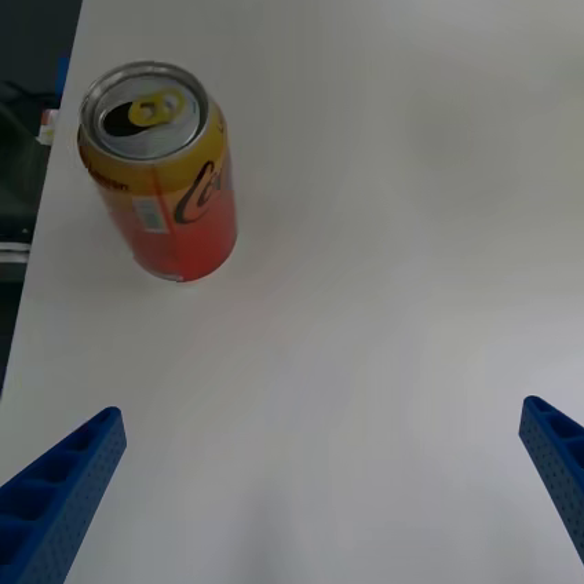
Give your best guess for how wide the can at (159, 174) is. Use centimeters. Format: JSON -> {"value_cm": 6}
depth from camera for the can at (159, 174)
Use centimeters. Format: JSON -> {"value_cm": 22}
